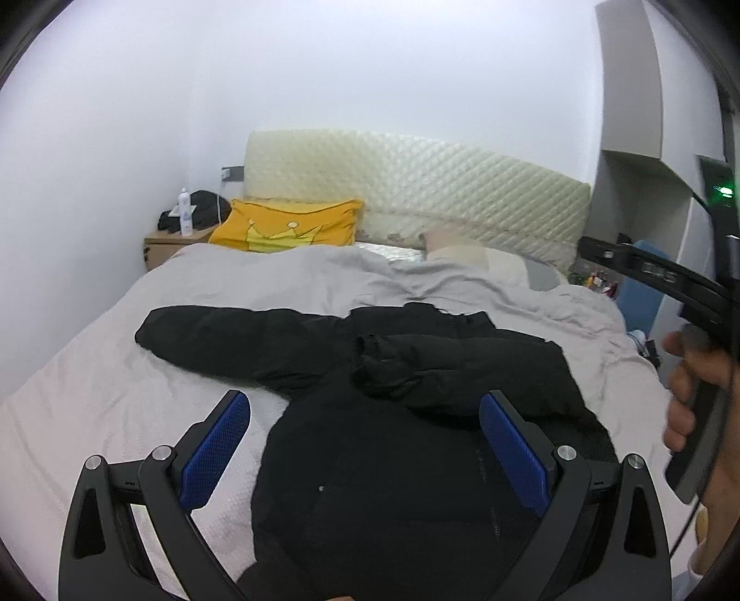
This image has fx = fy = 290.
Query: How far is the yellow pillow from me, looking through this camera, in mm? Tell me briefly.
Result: The depth is 1085 millimeters.
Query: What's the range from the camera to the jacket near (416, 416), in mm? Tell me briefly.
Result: 391 millimeters from the camera.
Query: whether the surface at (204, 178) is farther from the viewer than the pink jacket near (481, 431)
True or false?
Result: This photo doesn't show any pink jacket.
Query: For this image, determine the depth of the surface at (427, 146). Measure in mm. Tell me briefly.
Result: Roughly 1078 millimeters from the viewpoint.
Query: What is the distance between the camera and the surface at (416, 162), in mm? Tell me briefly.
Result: About 1116 millimeters from the camera.
